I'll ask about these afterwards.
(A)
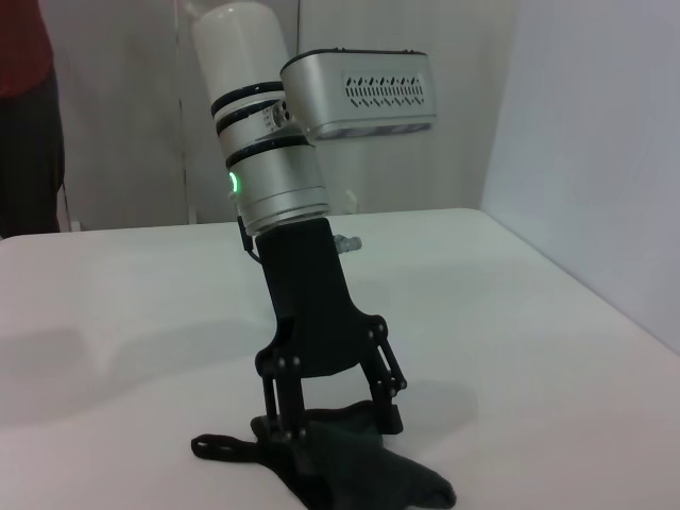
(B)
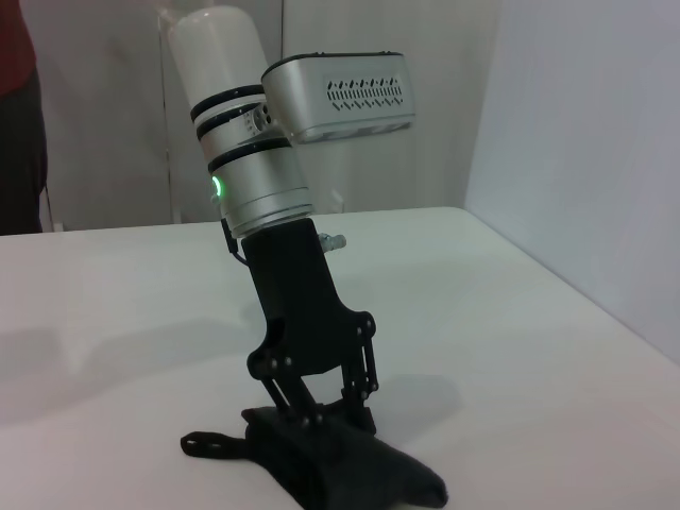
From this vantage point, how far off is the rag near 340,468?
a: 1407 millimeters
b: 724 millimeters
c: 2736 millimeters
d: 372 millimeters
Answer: d
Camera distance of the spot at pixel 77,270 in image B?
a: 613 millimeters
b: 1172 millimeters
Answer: a
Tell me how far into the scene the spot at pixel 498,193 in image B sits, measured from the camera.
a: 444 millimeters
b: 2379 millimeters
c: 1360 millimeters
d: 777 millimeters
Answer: d
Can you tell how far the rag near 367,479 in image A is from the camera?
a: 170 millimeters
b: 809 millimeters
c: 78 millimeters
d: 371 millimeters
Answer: d
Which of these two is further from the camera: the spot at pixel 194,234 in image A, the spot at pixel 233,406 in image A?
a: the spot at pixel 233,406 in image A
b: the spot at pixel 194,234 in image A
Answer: b
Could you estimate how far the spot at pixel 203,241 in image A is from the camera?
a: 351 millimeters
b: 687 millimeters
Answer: b
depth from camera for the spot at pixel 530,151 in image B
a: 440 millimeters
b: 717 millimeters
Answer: b
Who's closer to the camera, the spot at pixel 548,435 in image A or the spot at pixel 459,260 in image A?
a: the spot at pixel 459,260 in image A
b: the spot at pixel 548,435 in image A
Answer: b
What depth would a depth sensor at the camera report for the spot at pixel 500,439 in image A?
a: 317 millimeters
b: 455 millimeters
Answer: b
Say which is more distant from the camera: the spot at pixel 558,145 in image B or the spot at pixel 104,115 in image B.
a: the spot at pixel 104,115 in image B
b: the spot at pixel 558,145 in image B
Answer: a
